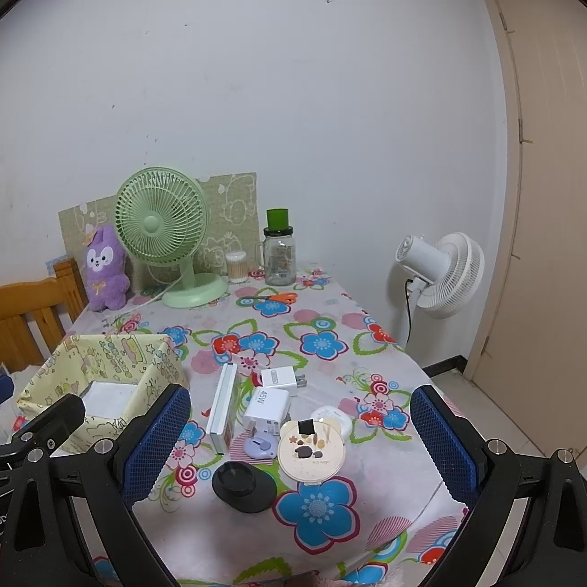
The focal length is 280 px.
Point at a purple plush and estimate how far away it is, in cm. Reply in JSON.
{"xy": [107, 282], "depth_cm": 58.4}
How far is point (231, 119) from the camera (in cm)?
59.3
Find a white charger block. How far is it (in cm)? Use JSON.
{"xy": [267, 410], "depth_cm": 31.4}
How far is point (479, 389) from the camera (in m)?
1.242
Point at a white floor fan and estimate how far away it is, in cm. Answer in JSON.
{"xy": [448, 267], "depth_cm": 75.0}
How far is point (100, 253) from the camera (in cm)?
57.5
